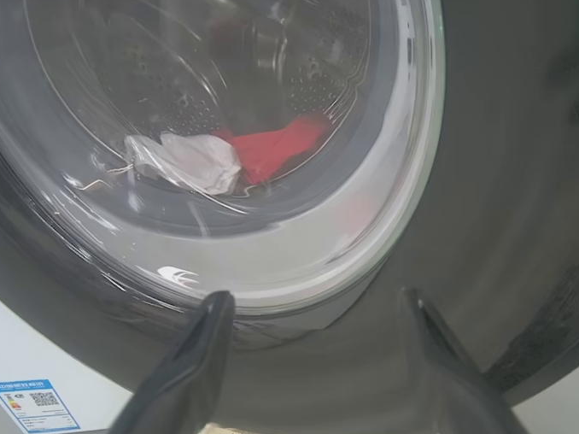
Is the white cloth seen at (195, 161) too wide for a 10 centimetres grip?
No
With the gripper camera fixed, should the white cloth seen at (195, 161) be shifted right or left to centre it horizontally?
Right
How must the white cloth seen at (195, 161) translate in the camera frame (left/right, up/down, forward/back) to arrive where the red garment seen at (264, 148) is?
7.2 centimetres to the right, 1.4 centimetres up and 0.1 centimetres forward
